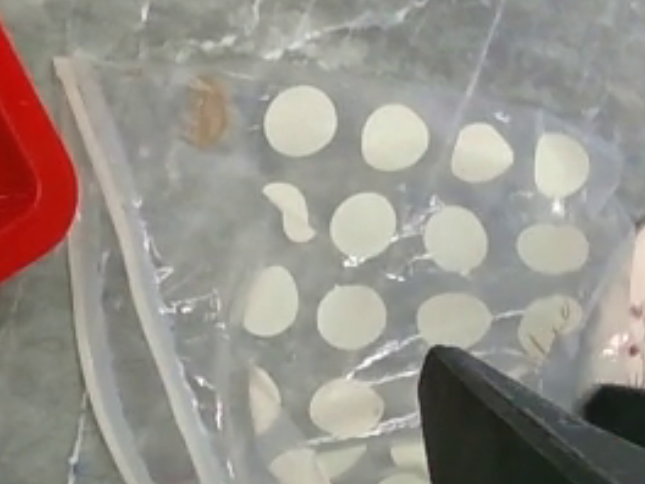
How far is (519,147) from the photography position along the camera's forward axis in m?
0.427

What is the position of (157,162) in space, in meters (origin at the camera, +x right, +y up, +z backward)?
(-0.066, 0.032, -0.377)

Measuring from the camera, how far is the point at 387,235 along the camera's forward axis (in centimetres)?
41.9

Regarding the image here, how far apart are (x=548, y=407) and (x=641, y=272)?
50.0cm

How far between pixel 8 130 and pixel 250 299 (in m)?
0.160

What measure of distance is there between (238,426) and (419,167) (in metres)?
0.131

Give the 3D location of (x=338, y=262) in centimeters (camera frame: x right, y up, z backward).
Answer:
(0.6, -0.9, -41.2)

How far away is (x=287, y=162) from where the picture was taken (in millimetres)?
391

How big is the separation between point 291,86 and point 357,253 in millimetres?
79

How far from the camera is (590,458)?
0.333 feet

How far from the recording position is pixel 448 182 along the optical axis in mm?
418

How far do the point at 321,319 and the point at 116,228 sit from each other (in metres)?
0.097

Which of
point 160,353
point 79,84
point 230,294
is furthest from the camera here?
point 230,294

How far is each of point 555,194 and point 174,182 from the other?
6.66 inches

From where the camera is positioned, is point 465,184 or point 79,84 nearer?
point 79,84

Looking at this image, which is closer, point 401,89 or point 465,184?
point 465,184

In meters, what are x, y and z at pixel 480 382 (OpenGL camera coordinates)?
(0.020, -0.018, -0.127)

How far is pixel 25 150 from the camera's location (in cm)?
25.8

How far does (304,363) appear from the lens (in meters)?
0.406

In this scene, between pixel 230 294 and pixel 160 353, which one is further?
pixel 230 294

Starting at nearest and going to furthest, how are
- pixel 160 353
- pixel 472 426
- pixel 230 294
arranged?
pixel 472 426 < pixel 160 353 < pixel 230 294

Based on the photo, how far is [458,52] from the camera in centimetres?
50.3

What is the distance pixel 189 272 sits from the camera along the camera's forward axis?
385 mm
